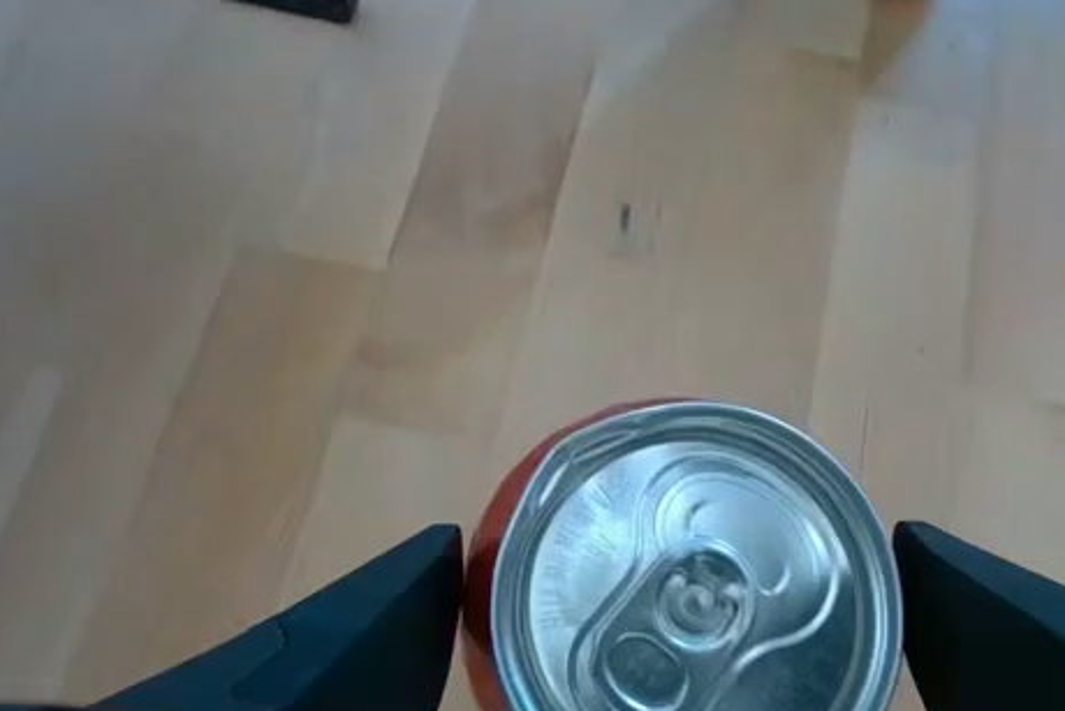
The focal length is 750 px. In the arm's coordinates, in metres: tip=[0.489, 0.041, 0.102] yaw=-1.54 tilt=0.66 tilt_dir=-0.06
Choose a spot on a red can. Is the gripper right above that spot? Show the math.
Red can: at (688, 607)
Where the gripper would land: (666, 554)
Gap right in the image ≈ 0.001 m
Gap up in the image ≈ -0.008 m
Image right, in the arm's axes = (cos(yaw), sin(yaw)) = (cos(-1.54), sin(-1.54)) = (0.031, -1.000)
Image up, in the arm's axes = (-sin(yaw), cos(yaw)) = (1.000, 0.031)
Move = gap right × image right + gap up × image up = 0.001 × (0.031, -1.000) + (-0.008) × (1.000, 0.031) = (-0.008, -0.001) m
Target = tip + move = (0.489, 0.041) + (-0.008, -0.001) = (0.481, 0.040) m
Length of the move = √((-0.008)² + (-0.001)²) = 0.008 m
Lined up (within 0.02 m)? 0.008 < 0.02, so yes
